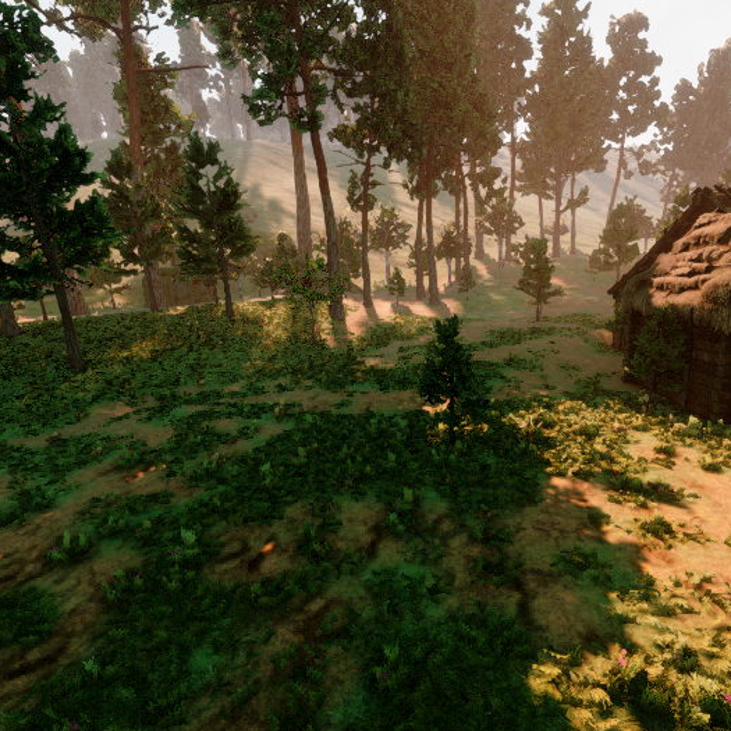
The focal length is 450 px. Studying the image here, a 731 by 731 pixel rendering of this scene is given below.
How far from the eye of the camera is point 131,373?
22692 millimetres

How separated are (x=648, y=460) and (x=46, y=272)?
84.2 ft

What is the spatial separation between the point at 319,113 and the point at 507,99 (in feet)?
121

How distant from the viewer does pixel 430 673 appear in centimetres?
531

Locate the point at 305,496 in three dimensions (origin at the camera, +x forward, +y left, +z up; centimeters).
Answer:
(1044, 137, -308)

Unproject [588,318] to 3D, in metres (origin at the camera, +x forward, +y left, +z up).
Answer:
(33.70, -17.36, 3.63)

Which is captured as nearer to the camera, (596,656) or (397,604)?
(596,656)

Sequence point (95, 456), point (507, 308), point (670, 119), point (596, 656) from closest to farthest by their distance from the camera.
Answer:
point (596, 656) < point (95, 456) < point (507, 308) < point (670, 119)

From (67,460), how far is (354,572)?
1093 cm

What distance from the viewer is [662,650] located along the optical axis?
525cm

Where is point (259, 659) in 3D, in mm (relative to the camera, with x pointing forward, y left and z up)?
(6012, 1420, -3994)

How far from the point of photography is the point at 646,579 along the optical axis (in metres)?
6.39

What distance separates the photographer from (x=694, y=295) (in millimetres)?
13159

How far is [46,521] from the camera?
1048cm

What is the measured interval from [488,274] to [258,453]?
48030mm

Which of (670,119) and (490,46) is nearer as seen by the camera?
(490,46)

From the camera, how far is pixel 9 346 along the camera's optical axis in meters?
25.1

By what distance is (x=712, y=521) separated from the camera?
778cm

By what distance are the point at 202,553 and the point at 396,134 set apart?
116 feet

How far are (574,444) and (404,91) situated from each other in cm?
3360

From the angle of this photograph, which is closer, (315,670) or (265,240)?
(315,670)

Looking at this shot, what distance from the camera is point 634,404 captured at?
15054mm

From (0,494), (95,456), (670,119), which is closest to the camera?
(0,494)
